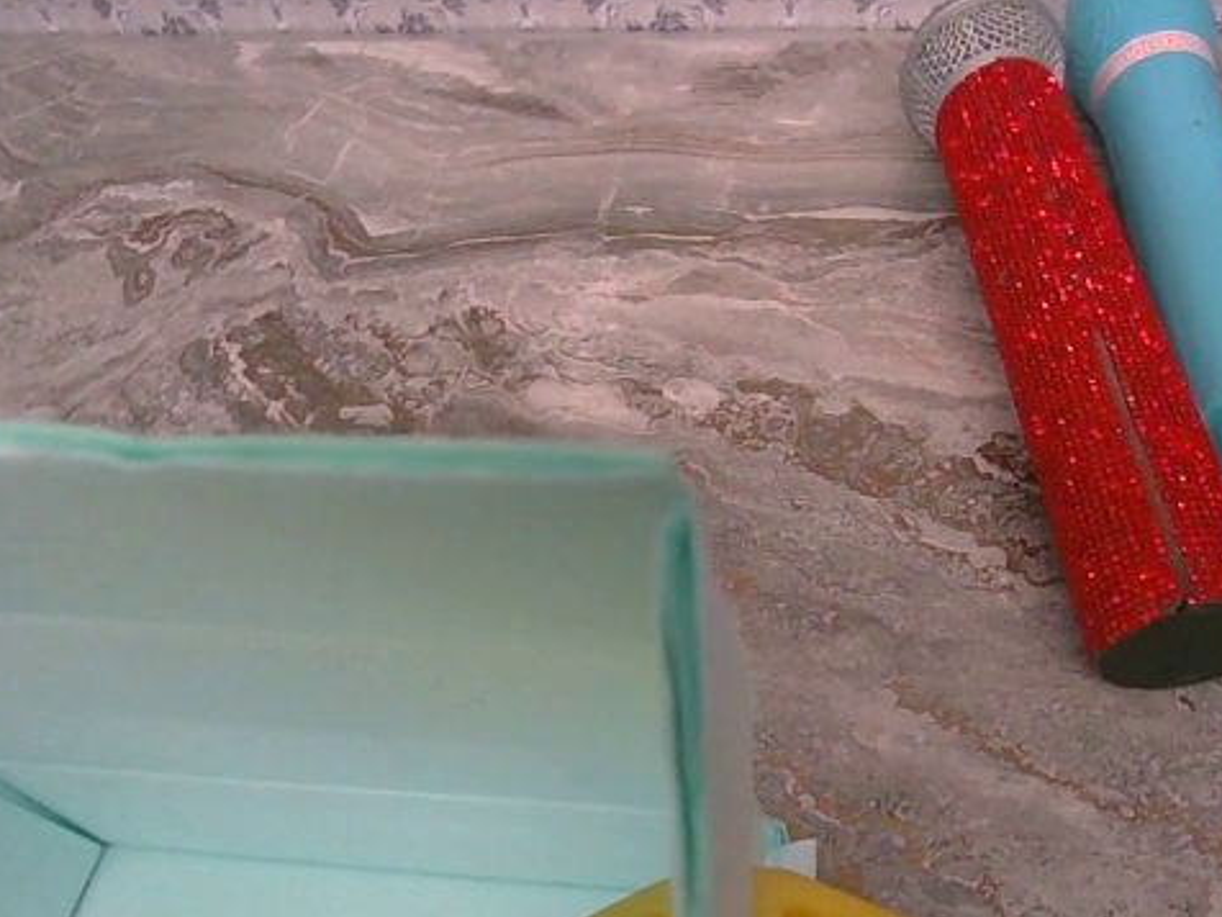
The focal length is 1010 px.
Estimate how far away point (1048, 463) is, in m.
0.230
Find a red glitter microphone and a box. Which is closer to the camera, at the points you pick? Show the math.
Red glitter microphone: pixel (1174, 599), depth ≈ 19.2 cm
Box: pixel (216, 823), depth ≈ 17.0 cm
Comparison: 17.0 < 19.2
Answer: box
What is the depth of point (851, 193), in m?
0.331
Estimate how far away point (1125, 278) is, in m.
0.243
